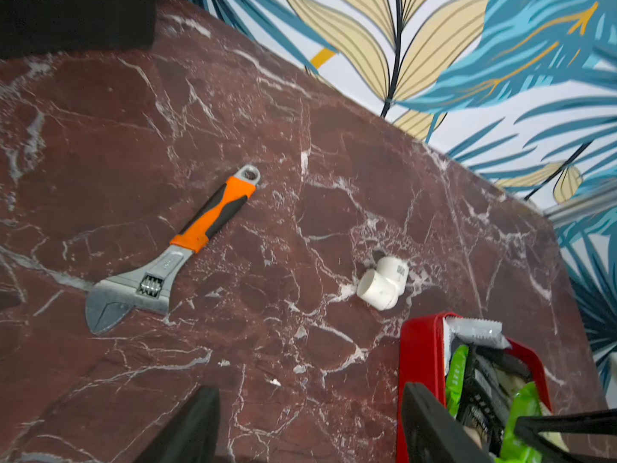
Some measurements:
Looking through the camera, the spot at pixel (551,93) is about 47.6 cm away.
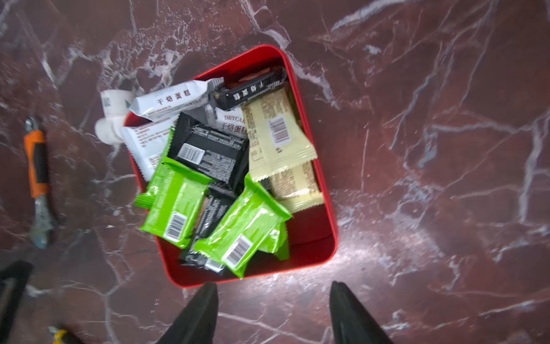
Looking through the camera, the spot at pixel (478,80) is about 19.0 cm away.
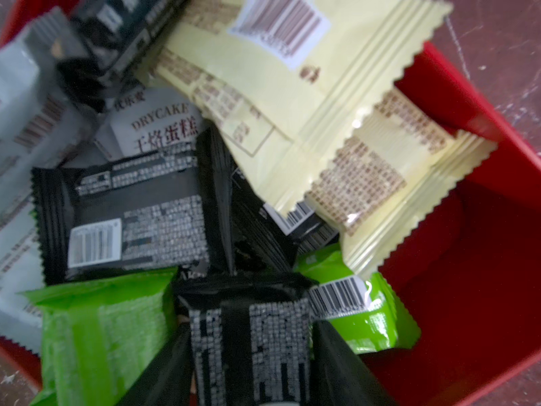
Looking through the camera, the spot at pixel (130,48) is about 6.6 cm away.
